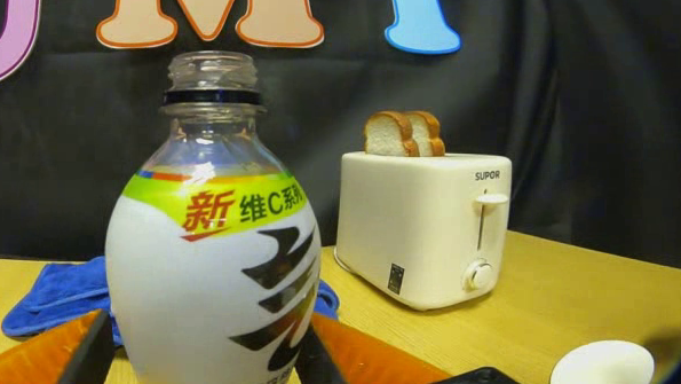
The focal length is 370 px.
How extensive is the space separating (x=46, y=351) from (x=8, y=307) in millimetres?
264

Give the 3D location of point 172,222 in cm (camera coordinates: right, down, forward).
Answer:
(-4.1, 0.9, 8.4)

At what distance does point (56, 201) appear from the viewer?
16.13 inches

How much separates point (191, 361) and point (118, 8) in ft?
1.759

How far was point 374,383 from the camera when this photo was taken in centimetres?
9.8

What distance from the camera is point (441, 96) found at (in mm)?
676

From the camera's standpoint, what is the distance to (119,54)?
411 millimetres

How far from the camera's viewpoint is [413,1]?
62.0 centimetres

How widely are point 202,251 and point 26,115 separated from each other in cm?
50.5

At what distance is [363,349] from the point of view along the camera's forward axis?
0.393 ft

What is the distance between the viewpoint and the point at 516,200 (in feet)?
2.440

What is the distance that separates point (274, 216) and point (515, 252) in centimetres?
52.8

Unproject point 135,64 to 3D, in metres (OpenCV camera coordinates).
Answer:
(-0.279, -0.206, 0.426)

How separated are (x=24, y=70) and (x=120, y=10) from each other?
17.9 cm

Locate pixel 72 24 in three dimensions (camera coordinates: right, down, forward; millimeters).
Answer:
(-364, -276, 367)

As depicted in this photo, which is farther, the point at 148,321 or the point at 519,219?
the point at 519,219

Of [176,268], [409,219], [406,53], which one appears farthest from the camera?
[406,53]

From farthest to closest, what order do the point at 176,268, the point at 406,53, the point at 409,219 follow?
the point at 406,53 > the point at 409,219 > the point at 176,268

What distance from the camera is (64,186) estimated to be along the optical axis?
1.352 feet

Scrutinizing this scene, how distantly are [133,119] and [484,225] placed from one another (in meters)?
0.464

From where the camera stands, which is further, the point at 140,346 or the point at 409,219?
the point at 409,219

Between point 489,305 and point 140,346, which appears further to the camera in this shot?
point 489,305

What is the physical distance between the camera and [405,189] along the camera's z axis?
1.105ft
